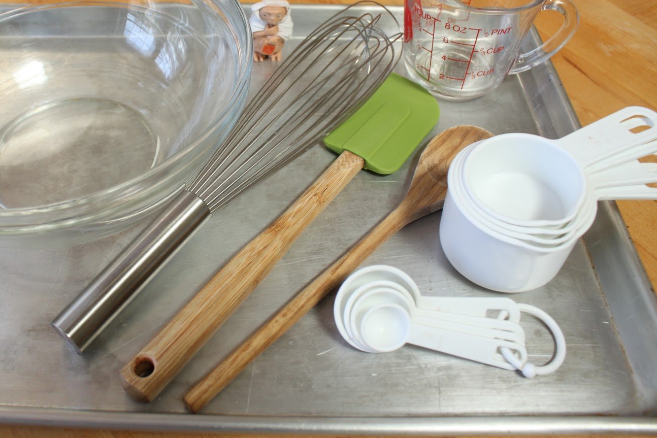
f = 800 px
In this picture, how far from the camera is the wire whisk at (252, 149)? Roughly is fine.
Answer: It's roughly 20 inches from the lens.
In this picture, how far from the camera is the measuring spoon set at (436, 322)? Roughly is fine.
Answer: It's roughly 17 inches from the lens.
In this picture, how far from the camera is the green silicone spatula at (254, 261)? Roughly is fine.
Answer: It's roughly 17 inches from the lens.
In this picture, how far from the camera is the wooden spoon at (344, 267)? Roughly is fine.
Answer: It's roughly 18 inches from the lens.
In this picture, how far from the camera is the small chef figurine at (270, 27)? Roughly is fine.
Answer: It's roughly 23 inches from the lens.
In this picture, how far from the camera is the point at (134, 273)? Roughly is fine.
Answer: It's roughly 17 inches from the lens.
